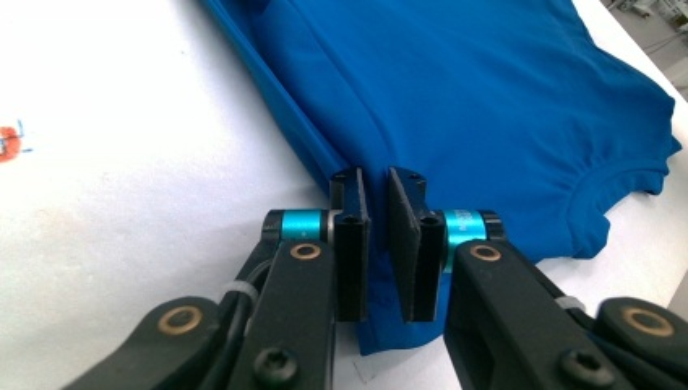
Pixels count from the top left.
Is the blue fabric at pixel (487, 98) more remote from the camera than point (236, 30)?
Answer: Yes
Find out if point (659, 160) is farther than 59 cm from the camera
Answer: No
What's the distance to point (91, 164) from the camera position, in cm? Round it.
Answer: About 9 cm
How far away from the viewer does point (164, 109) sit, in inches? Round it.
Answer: About 4 in
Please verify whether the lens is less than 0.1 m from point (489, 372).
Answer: Yes
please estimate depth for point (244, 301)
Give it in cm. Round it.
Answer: About 7 cm
